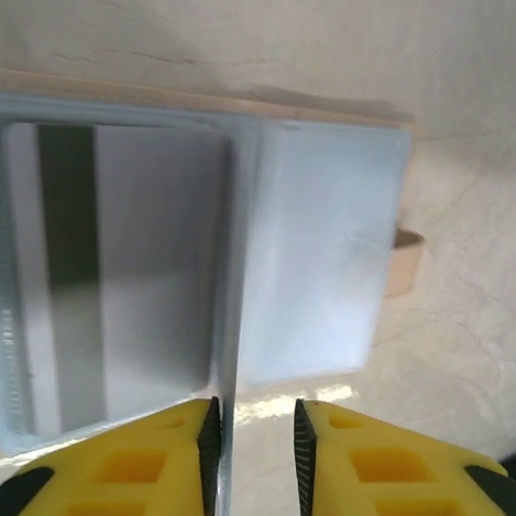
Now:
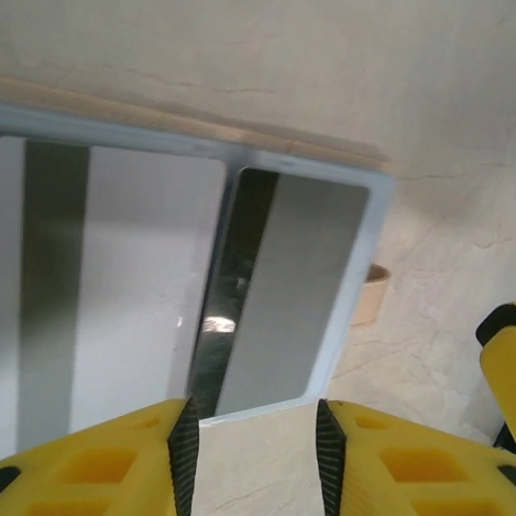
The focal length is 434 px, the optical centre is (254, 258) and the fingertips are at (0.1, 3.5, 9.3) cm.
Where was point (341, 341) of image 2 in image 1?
[375, 310]
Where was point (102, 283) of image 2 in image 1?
[121, 256]
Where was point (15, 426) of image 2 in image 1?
[56, 387]
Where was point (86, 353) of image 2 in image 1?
[113, 321]
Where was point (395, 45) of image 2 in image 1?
out of view
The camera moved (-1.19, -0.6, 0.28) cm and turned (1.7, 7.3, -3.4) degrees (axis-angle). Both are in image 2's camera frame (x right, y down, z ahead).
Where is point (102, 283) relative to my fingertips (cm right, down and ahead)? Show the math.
Match in image 1: (121, 256)
Lens distortion: small
Corrected for the turn = (121, 256) rotated by (-1.7, -7.3, 3.4) degrees = (58, 259)
Parallax in x = 58 - 102 = -44 px
Pixels from centre = 58 - 254 = -196 px
Depth = (focal length × move right - pixels from centre × move ahead) / parallax = (434 × (-1.19) - (-196) × 0.28) / (-44) = (-516.46 - (-54.88)) / (-44) = -461.58 / (-44) = 10.5 cm
Right of the camera = (x - centre x) × depth / focal length = (102 - 254) × 10.5 / 434 = -3.7 cm
Down from the camera = (y - centre y) × depth / focal length = (283 - 258) × 10.5 / 434 = 0.6 cm
From the fingertips = (right, down, depth) - fingertips = (-3.7, 0.6, 10.5) - (0.1, 3.5, 9.3) = (-3.8, -2.9, 1.2) cm
Between the fingers? no
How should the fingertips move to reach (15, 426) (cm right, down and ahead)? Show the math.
Match in image 1: (56, 387)
Lens distortion: small
Corrected for the turn = (56, 387) rotated by (-1.7, -7.3, 3.4) degrees = (-26, 396)
Parallax in x = -26 - 15 = -41 px
Pixels from centre = -26 - 254 = -280 px
Depth = (focal length × move right - pixels from centre × move ahead) / parallax = (434 × (-1.19) - (-280) × 0.28) / (-41) = (-516.46 - (-78.4)) / (-41) = -438.06 / (-41) = 10.7 cm
Right of the camera = (x - centre x) × depth / focal length = (15 - 254) × 10.7 / 434 = -5.9 cm
Down from the camera = (y - centre y) × depth / focal length = (426 - 258) × 10.7 / 434 = 4.1 cm
From the fingertips = (right, down, depth) - fingertips = (-5.9, 4.1, 10.7) - (0.1, 3.5, 9.3) = (-6.0, 0.6, 1.4) cm
Between the fingers? no
